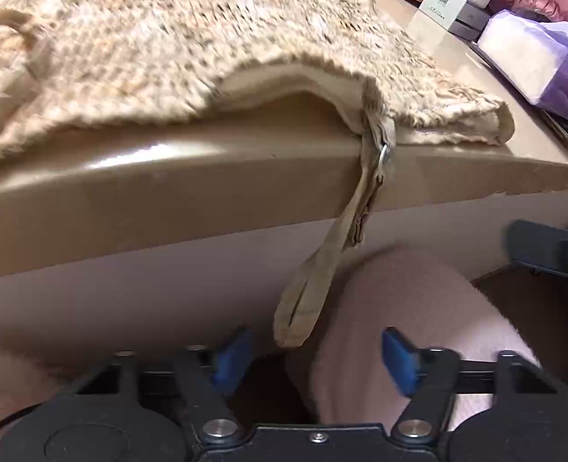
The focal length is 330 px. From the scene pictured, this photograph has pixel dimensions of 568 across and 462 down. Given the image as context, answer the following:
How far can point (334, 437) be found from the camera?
0.179 feet

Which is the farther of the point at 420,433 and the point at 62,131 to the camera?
the point at 62,131

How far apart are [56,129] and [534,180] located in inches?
10.81

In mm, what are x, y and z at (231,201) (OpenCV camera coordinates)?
(-17, -9, 104)

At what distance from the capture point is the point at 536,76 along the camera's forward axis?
19.9 centimetres

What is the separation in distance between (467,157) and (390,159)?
2.27 inches

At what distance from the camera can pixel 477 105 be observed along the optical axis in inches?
5.40

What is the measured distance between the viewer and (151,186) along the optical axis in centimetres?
8.8

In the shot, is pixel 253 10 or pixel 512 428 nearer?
pixel 512 428

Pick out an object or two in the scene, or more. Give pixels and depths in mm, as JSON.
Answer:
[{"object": "tan table", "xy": [175, 190], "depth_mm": 92}, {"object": "purple tissue pack", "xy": [545, 65], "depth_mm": 187}]

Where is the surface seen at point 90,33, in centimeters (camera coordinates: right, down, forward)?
(-8.6, -8.6, 10.6)

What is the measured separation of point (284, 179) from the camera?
10.6cm

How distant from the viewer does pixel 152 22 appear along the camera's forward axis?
121 mm

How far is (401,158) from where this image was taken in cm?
12.0

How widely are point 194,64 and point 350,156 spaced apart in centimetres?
6.5

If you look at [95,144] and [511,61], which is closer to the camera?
[95,144]

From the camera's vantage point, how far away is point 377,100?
103mm

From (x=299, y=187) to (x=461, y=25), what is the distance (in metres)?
0.349
